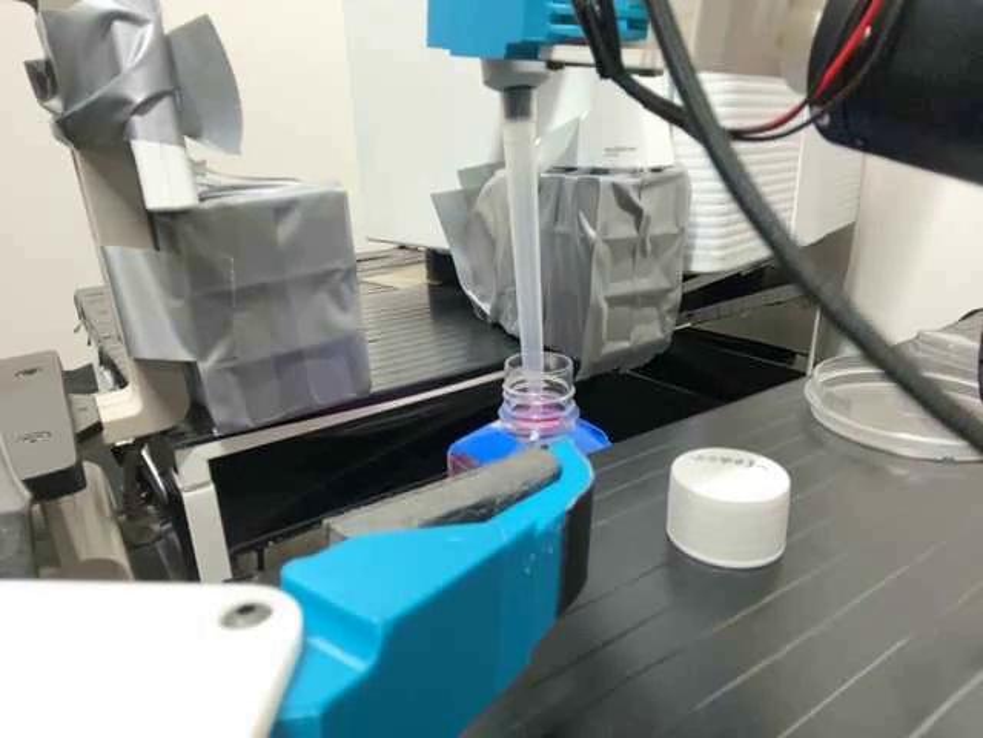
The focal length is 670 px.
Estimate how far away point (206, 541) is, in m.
0.355
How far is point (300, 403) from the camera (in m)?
0.355
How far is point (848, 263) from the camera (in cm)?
70.8
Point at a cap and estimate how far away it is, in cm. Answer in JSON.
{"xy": [730, 505], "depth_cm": 22.1}
